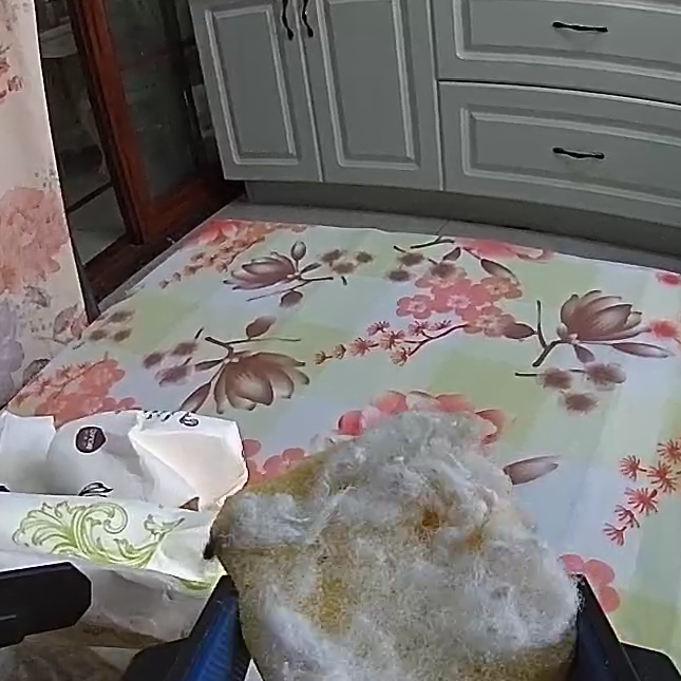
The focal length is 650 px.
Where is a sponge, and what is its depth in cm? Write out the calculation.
Location: (405, 613)
Edges: (261, 674), (536, 536)
Span in pixels = √((536 - 261)² + (674 - 536)²) = 308 px
True span ≈ 5.2 cm
Depth = focal length × true span / span in pixels = 650 × 5.2 / 308 = 11.0 cm
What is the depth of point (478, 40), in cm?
137.8
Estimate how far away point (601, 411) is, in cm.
29.8
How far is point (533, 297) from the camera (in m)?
0.372
